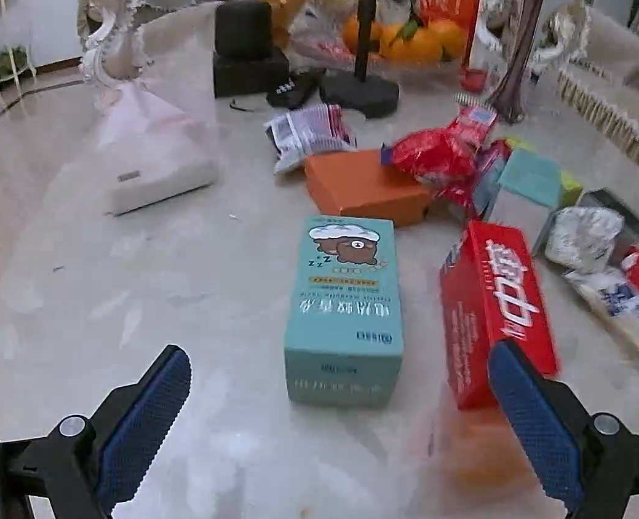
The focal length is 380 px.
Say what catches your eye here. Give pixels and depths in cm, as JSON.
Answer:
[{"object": "red box", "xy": [492, 309], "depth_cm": 15.6}, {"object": "marble worktop", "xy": [31, 340], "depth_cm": 17.9}, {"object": "orange box", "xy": [369, 186], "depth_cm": 25.5}, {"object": "teal box", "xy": [346, 309], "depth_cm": 15.2}]

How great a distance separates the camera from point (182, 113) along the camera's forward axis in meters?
0.26

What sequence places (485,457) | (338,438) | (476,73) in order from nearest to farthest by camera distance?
(485,457) → (338,438) → (476,73)

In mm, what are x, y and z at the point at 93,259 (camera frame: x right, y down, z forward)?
(-158, 1, 230)

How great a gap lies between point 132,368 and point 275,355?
78 mm

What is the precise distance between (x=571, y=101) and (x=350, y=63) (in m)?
0.95

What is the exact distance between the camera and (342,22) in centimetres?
65.1

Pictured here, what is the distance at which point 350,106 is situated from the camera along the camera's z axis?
0.40 metres

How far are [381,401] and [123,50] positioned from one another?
145.6cm

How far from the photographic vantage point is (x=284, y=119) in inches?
12.51

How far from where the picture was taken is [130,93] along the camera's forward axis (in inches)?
10.03

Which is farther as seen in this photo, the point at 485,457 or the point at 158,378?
the point at 485,457

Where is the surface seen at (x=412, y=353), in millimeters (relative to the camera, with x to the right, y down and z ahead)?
(50, 51, 194)

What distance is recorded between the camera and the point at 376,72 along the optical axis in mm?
472

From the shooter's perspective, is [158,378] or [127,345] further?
[127,345]

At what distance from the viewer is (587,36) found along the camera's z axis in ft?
2.96

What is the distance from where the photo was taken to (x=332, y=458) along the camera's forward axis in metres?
0.15

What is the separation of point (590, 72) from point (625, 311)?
1.24 metres
